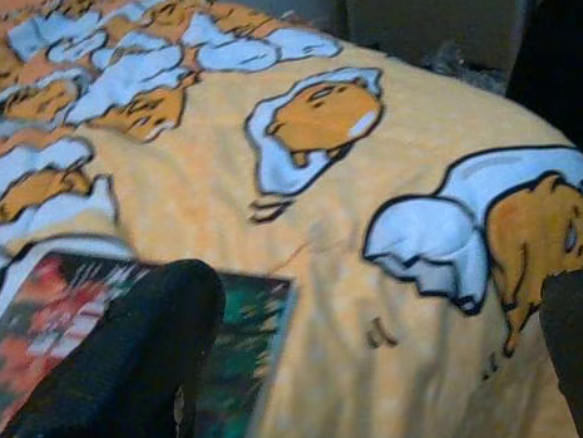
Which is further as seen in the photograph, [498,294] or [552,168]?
[552,168]

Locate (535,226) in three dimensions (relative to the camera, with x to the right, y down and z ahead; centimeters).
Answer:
(21.3, 0.6, 44.0)

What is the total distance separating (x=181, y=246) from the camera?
0.428 m

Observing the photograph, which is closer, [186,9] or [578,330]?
[578,330]

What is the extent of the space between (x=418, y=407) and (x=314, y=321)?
0.107 m

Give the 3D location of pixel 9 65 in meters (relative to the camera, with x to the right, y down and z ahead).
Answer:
(-0.446, -0.242, 0.887)

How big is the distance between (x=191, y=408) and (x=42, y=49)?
0.972 meters

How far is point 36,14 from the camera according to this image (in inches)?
41.81

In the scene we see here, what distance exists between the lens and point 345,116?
1.776ft

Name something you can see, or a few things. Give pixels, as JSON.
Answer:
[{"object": "flat dark magazine", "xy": [73, 338]}]

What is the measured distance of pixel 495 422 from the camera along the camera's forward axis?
47.5cm

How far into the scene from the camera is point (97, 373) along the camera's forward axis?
64mm

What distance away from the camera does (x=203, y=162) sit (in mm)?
515

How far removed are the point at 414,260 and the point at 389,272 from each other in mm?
24

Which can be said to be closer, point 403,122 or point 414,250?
point 414,250

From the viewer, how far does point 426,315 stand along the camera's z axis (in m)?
0.389

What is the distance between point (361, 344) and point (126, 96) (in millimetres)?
483

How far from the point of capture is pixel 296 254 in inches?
15.93
